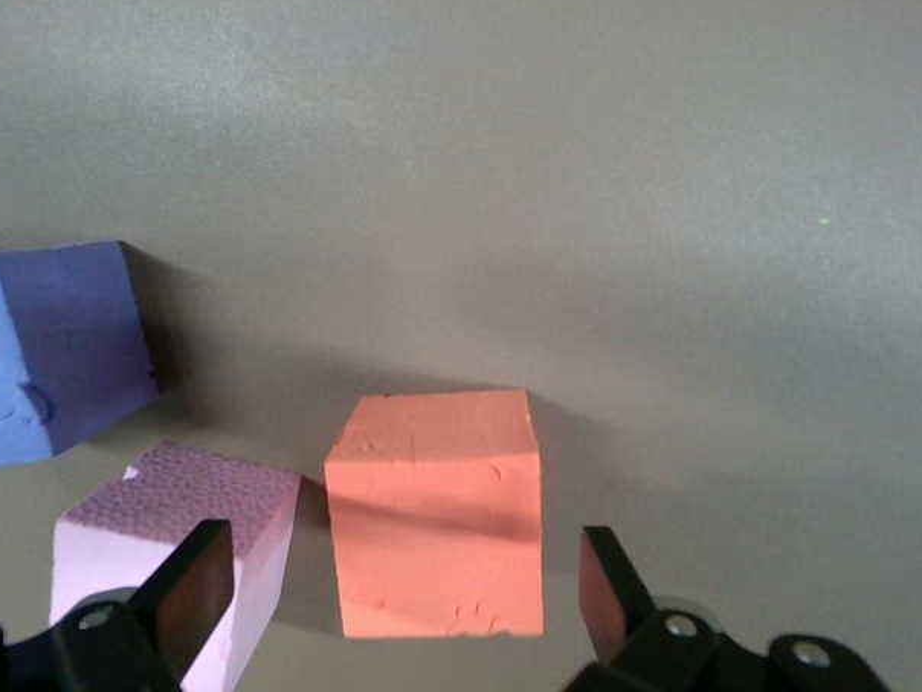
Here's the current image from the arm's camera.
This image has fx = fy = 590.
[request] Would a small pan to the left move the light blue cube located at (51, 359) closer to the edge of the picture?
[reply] no
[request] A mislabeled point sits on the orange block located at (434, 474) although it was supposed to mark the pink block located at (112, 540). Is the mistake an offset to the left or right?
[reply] right
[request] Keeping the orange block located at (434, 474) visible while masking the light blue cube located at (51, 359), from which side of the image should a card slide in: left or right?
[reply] left
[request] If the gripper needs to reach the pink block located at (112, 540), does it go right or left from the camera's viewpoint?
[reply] left
